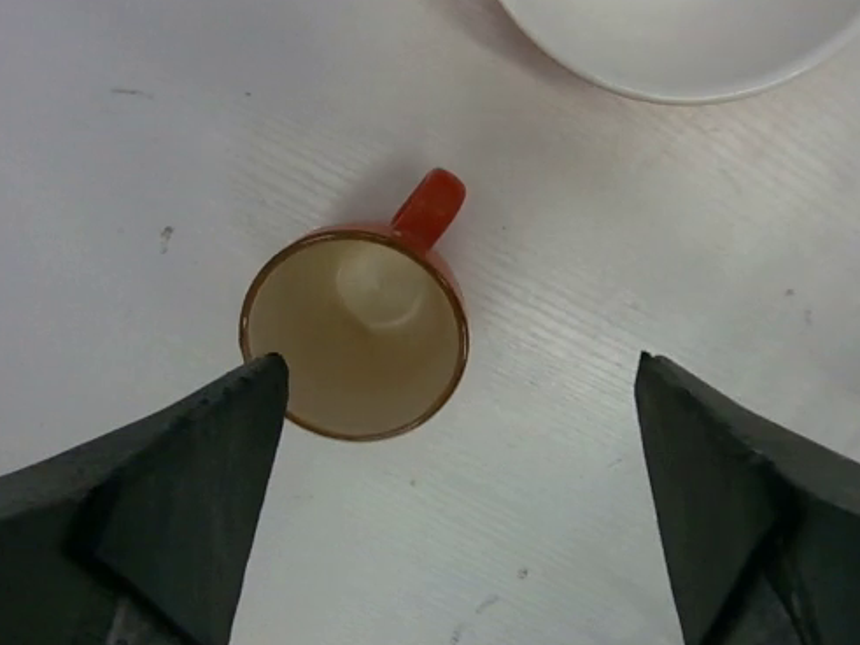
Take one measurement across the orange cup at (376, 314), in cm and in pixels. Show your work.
Real size ~ 6.1 cm
Edges: (331, 226), (428, 416)
Size in the image = sqrt((428 - 331)**2 + (416 - 226)**2) = 213 px
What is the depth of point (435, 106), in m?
0.22
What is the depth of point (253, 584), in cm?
28.4
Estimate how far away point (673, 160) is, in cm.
22.9
